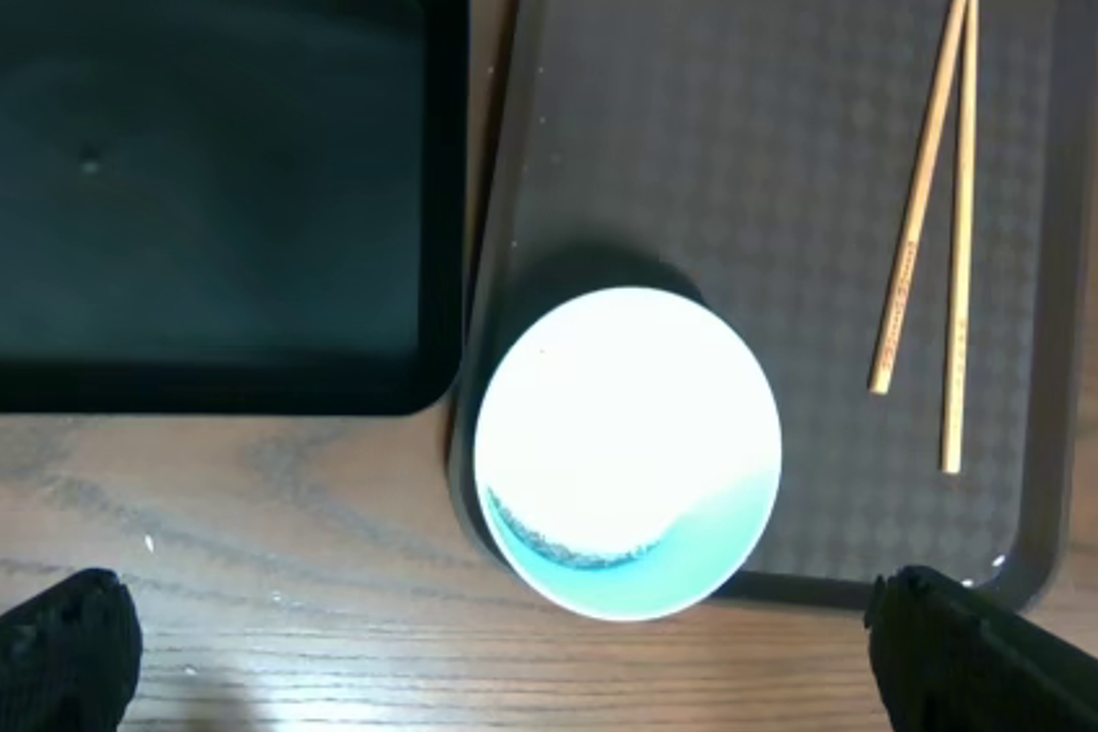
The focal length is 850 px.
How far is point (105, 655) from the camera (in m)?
0.089
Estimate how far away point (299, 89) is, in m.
0.330
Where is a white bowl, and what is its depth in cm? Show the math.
Pixel: (629, 427)
Edge pixels: (626, 289), (626, 619)
Apparent span = 619 − 289 = 330 px
Physical span ≈ 12.3 cm
Distance = focal length × physical span / apparent span = 850 × 12.3 / 330 = 31.7 cm
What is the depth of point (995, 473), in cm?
40.1
